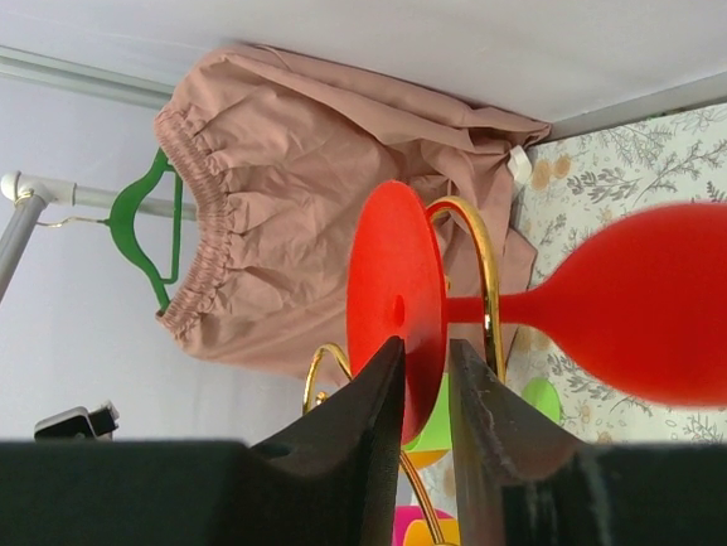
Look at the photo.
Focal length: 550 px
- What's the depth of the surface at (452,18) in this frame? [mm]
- I'd say 428 millimetres.
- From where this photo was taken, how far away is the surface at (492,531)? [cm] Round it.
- The camera is 6 centimetres from the surface at (492,531).
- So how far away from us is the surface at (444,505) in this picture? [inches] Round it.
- It's roughly 31 inches from the lens.
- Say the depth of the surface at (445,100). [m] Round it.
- 0.60 metres, roughly.
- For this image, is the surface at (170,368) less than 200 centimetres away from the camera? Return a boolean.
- true
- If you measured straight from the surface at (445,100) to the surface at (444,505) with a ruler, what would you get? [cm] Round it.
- Somewhere around 56 centimetres.
